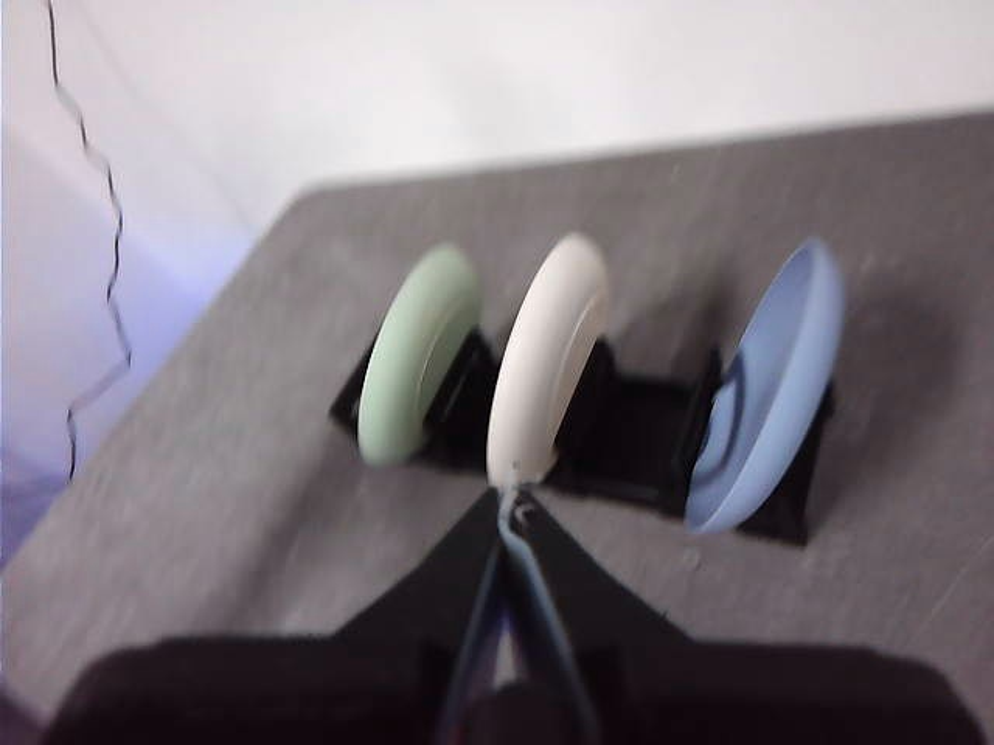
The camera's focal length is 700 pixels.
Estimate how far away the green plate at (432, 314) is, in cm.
55.8
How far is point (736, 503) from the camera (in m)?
0.380
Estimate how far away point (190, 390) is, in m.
0.899
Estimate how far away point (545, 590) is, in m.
0.091
